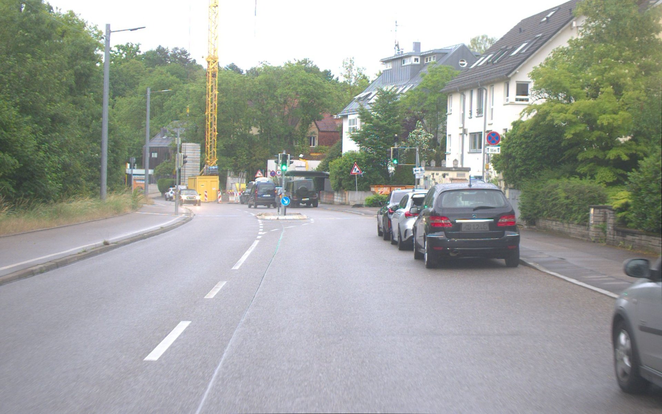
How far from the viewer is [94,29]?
7869 centimetres

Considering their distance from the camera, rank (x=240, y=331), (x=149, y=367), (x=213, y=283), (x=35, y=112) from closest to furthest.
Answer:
(x=149, y=367) < (x=240, y=331) < (x=213, y=283) < (x=35, y=112)

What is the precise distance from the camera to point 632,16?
3706 cm

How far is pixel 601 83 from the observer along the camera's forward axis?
3578cm

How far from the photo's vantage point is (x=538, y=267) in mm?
22329

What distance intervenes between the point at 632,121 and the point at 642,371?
26035mm

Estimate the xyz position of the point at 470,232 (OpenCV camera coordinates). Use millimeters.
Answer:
(2592, 535, 21634)

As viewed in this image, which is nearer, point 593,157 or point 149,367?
point 149,367

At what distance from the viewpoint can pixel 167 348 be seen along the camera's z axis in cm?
1144

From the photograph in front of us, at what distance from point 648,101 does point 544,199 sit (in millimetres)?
4566

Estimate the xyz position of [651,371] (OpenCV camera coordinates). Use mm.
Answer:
(2284, 1188, 8363)

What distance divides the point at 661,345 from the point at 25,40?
173ft

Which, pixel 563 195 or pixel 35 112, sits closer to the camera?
pixel 563 195

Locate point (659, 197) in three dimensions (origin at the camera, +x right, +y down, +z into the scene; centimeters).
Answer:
(667, -11, 2382)

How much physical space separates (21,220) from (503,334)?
23268 mm

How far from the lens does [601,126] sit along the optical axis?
35739 millimetres

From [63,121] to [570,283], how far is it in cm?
3187

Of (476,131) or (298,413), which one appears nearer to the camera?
(298,413)

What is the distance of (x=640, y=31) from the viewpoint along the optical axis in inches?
1454

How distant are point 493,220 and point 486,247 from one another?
0.52m

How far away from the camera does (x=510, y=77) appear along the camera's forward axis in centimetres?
7079

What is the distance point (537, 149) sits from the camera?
1497 inches

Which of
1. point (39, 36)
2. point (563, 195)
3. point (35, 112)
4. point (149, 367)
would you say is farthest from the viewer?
point (39, 36)
